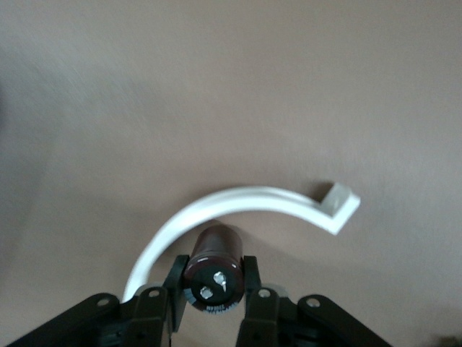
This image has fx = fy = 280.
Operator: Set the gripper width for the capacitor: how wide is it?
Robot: Roughly 2.8 centimeters.
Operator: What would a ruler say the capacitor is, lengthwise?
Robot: Around 4.9 centimeters, longest side.
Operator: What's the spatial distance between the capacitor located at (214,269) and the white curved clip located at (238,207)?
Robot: It's about 4.2 centimeters.
